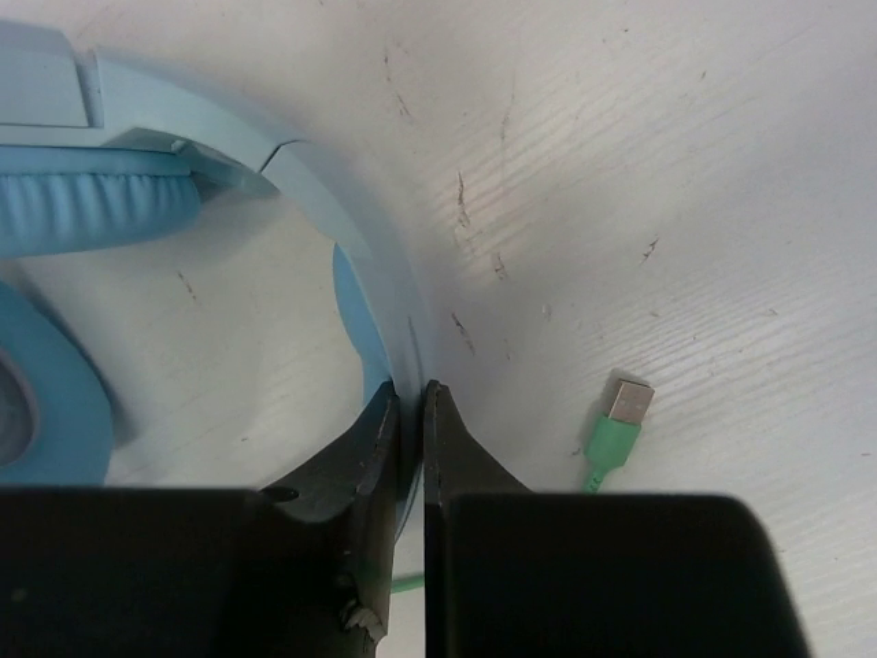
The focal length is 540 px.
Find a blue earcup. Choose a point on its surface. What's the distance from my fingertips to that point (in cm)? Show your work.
Where the fingertips would meet: at (416, 396), depth ≈ 14.9 cm
Blue earcup: at (69, 199), depth ≈ 13.6 cm
Forward = object depth - fingertip depth = 13.6 - 14.9 = -1.3 cm
Right of the fingertips ≈ -8.8 cm
Down from the fingertips ≈ -5.2 cm
Straight-line distance = √(forward² + right² + down²) = √((-1.3)² + (-8.8)² + (-5.2)²) = 10.3 cm
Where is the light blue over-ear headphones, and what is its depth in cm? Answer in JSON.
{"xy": [117, 143], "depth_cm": 13.7}
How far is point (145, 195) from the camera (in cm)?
14.7
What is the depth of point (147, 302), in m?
0.20
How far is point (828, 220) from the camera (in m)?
0.15
